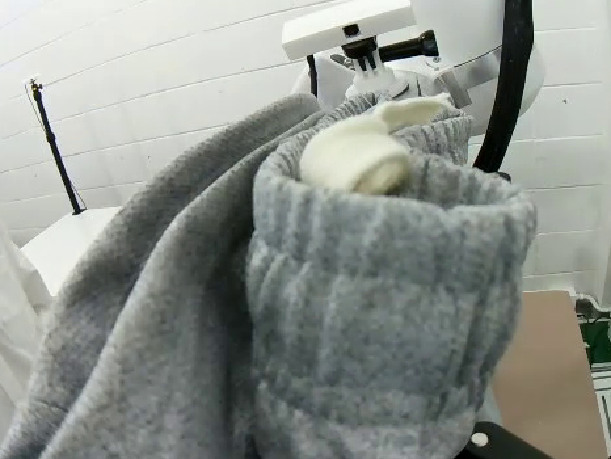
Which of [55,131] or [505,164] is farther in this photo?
[55,131]

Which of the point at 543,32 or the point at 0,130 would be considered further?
the point at 0,130

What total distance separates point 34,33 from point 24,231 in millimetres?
1208

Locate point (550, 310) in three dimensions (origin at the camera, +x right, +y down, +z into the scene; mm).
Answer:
(416, 139, 726)

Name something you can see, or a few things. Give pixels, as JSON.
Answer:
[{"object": "bunched grey waistband", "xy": [379, 297]}]

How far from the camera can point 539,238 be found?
1742 millimetres

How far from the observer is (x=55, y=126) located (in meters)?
2.097

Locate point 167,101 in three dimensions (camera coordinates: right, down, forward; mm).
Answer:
(-584, -537, 1892)

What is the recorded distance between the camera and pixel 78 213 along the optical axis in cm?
173.9

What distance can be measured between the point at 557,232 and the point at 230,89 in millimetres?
1421

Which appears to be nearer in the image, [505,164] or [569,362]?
[569,362]

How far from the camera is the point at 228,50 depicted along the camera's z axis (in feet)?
5.693

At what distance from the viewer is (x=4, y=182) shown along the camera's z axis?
2.375m

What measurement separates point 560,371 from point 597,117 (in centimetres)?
123.6

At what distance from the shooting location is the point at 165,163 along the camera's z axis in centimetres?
201.5

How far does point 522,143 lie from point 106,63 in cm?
175.1

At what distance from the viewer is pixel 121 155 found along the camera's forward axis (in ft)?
6.769

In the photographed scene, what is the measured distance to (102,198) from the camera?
2.210 m
